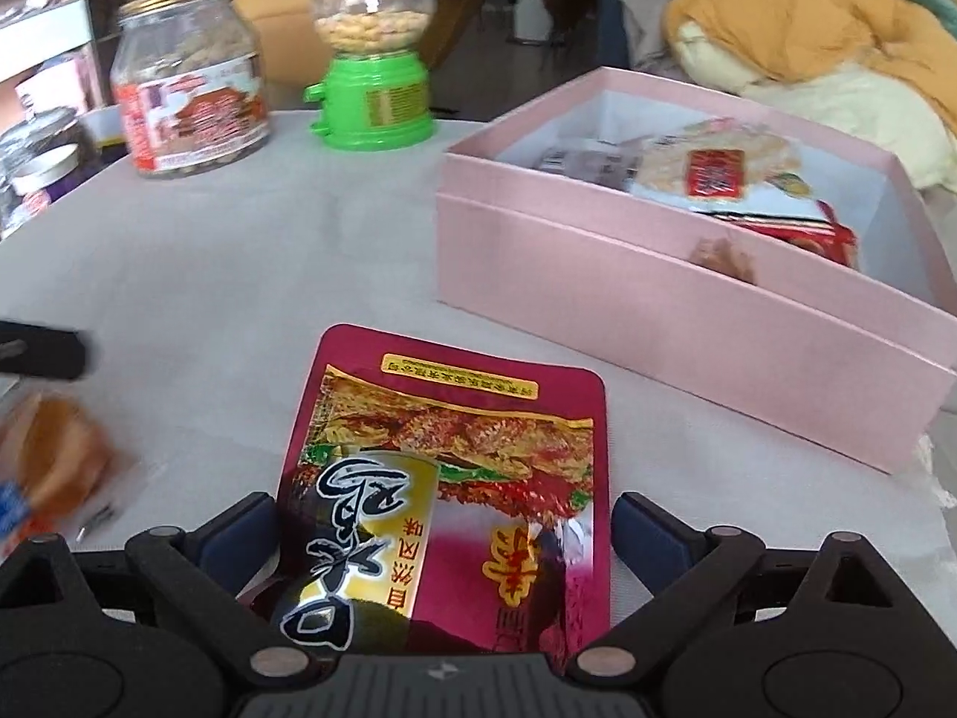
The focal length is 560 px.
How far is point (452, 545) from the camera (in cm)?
11.8
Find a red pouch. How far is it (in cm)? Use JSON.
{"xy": [445, 488], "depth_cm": 12.8}
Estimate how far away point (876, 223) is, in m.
0.24
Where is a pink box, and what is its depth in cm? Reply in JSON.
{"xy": [842, 357], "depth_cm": 14.0}
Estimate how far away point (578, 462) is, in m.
0.14
